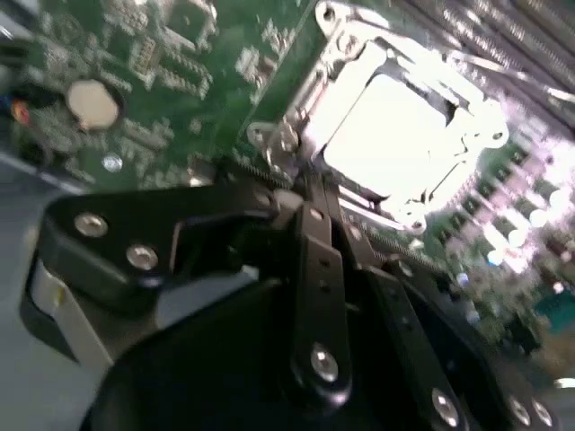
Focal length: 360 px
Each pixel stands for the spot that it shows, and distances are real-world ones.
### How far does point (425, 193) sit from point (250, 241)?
~102 mm

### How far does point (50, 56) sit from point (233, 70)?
~74 mm

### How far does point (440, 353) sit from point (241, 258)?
~61 mm

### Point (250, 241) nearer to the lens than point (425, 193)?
Yes.

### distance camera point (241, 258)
107 mm from the camera.

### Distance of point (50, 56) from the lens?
Point (50, 56) sits about 144 mm away.

